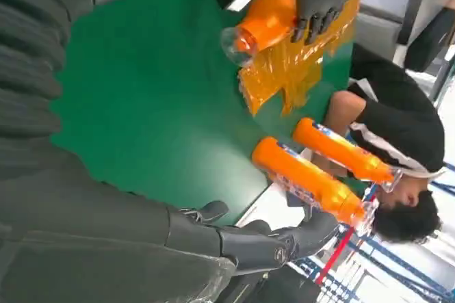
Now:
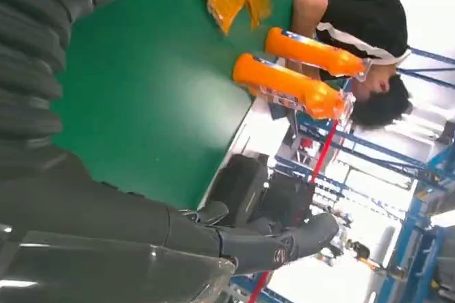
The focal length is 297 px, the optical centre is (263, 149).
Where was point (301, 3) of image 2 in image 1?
[337, 100]
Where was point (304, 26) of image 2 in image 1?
[337, 122]
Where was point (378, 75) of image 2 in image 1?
[408, 187]
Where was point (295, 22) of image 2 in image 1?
[328, 117]
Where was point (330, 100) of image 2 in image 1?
[348, 206]
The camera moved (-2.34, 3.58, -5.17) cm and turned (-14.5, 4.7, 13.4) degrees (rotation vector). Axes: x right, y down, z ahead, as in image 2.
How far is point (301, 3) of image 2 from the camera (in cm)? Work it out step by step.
Match in image 1: (337, 100)
Lens distortion: small
Corrected for the turn = (337, 100) rotated by (14.5, -4.7, -13.4) degrees = (293, 5)
Shift in x = 293 − 301 = -8 px, too small to triangulate
Estimated depth ≈ 90.7 cm
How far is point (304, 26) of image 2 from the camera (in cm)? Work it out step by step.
Match in image 1: (337, 122)
Lens distortion: small
Corrected for the turn = (337, 122) rotated by (14.5, -4.7, -13.4) degrees = (298, 30)
Shift in x = 298 − 304 = -6 px, too small to triangulate
Estimated depth ≈ 95.3 cm
